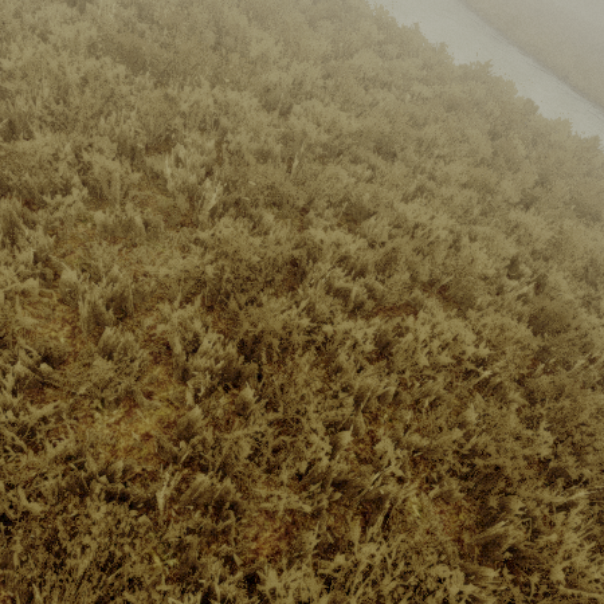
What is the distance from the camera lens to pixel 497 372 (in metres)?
4.28

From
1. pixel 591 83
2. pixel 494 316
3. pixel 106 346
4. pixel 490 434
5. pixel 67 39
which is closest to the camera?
pixel 106 346

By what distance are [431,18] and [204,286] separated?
705 inches

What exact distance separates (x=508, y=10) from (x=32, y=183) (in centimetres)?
2709

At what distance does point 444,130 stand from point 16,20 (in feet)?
19.7

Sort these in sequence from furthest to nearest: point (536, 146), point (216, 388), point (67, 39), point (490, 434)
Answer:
point (536, 146) → point (67, 39) → point (490, 434) → point (216, 388)

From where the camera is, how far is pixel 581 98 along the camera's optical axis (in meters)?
16.9

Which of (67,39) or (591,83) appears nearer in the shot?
(67,39)

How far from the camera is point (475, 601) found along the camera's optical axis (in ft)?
9.03

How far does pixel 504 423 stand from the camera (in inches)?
145

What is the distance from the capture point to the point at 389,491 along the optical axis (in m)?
3.00

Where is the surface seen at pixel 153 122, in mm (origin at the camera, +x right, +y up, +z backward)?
(-1603, 1955, -4808)

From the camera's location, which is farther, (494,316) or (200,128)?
(200,128)

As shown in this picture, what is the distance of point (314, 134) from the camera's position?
5.45 metres

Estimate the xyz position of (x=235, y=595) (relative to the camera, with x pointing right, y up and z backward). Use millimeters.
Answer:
(-355, -1596, -2367)

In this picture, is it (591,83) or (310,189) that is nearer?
(310,189)

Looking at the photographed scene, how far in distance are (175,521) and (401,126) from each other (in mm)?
6091

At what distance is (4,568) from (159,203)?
9.62 ft

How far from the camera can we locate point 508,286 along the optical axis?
17.8 feet

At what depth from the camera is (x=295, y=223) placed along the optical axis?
507cm

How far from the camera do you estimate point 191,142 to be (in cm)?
472

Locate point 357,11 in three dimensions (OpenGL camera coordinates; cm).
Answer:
(139, 714, -1048)

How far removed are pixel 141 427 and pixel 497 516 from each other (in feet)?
9.35
